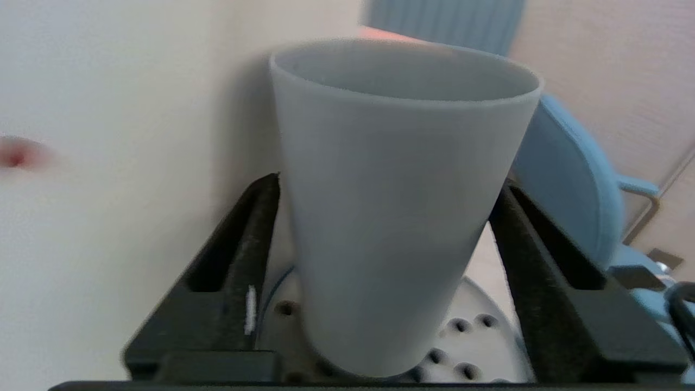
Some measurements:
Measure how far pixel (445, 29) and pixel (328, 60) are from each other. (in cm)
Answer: 103.9 centimetres
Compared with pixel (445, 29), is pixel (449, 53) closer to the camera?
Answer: yes
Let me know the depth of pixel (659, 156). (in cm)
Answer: 107.3 centimetres
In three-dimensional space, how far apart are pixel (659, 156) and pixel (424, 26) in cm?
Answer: 82.3 centimetres
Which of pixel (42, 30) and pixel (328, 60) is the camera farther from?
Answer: pixel (328, 60)
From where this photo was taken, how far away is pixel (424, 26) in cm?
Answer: 102.2 centimetres
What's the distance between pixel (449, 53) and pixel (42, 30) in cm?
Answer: 11.4 centimetres
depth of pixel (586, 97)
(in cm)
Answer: 103.6 centimetres
